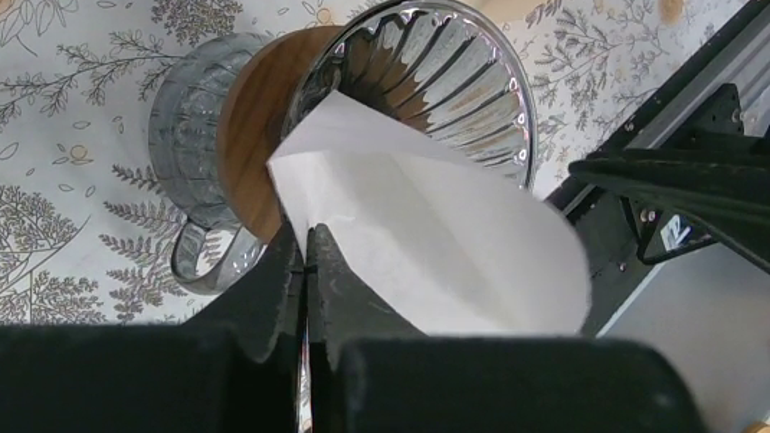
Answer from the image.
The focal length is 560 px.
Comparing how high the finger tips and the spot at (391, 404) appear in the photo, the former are higher.
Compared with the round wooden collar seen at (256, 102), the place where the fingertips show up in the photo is lower.
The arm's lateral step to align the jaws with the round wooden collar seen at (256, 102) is 0.020 m left.
